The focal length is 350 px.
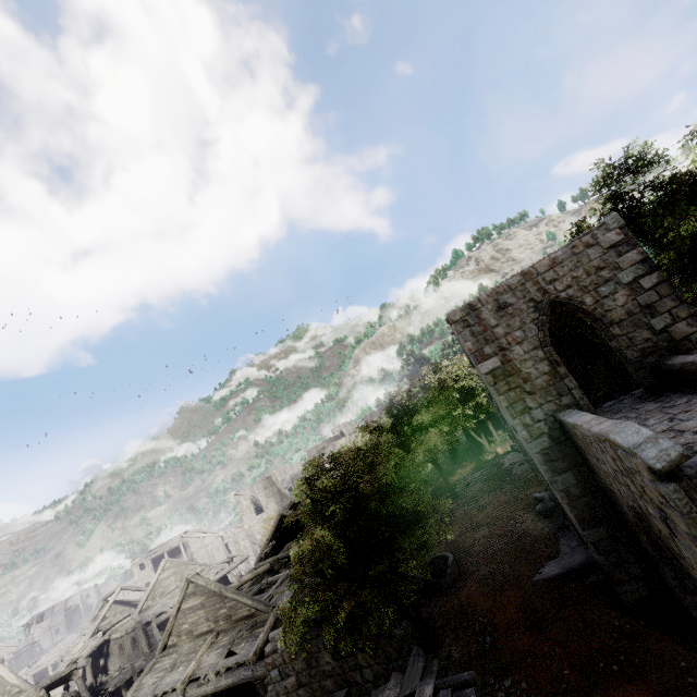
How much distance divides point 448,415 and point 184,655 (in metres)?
19.8

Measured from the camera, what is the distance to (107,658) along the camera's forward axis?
3241 cm

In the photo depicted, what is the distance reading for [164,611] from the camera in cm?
3122

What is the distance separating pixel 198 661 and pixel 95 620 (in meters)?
34.5

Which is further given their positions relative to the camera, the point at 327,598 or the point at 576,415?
the point at 327,598

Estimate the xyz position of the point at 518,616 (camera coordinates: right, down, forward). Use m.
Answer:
(5.69, 8.97, 11.64)

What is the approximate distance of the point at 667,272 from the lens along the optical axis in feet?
35.8

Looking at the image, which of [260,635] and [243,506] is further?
[243,506]

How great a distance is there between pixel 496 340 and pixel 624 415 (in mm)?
4063

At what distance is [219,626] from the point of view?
60.3 feet

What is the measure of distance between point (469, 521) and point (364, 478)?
11.1 meters

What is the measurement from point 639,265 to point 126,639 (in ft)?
149

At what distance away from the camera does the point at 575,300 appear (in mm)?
11148

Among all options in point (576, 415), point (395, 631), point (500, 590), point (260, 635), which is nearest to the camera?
point (576, 415)

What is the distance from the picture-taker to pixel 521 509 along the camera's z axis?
59.3ft

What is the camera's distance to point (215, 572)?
36312mm

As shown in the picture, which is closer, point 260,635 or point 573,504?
point 573,504

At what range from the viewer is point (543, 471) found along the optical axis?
1106 centimetres

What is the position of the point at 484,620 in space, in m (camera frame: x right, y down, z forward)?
(4.77, 9.56, 12.26)

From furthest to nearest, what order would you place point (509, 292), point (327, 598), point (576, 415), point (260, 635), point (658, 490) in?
point (260, 635)
point (509, 292)
point (327, 598)
point (576, 415)
point (658, 490)

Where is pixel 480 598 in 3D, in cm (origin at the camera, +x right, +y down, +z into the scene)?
(497, 940, 1310)

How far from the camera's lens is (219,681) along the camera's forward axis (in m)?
15.4

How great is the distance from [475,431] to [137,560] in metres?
52.3
